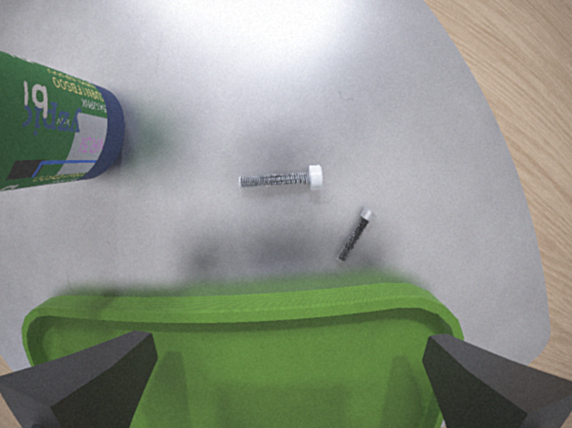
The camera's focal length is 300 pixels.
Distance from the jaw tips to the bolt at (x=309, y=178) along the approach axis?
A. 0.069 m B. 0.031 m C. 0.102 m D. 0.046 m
B
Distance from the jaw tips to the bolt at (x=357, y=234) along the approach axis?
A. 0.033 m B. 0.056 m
A
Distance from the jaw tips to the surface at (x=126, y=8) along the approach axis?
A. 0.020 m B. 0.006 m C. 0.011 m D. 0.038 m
D
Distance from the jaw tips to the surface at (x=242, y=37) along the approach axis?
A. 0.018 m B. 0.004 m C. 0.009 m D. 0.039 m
D
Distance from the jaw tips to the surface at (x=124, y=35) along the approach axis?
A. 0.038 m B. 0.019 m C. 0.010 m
A
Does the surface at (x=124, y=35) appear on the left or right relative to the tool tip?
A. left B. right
A
